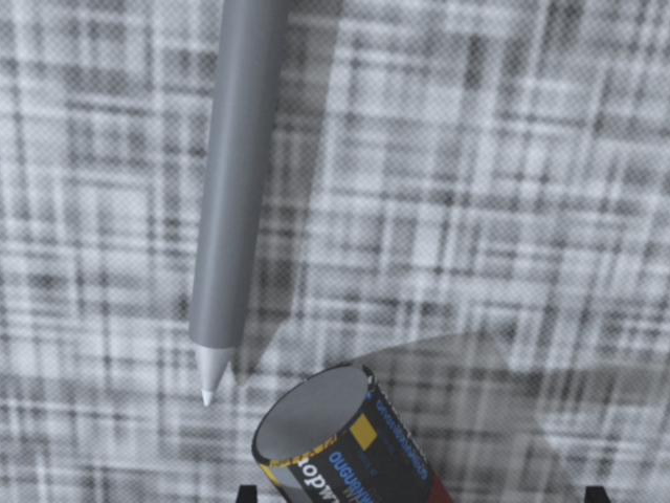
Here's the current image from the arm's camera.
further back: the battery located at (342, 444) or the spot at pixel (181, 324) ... the spot at pixel (181, 324)
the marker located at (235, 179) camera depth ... 133 mm
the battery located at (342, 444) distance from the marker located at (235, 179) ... 59 mm
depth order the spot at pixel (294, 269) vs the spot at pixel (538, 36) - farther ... the spot at pixel (294, 269)
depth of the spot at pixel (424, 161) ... 143 mm
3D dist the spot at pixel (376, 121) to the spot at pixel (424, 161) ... 14 mm
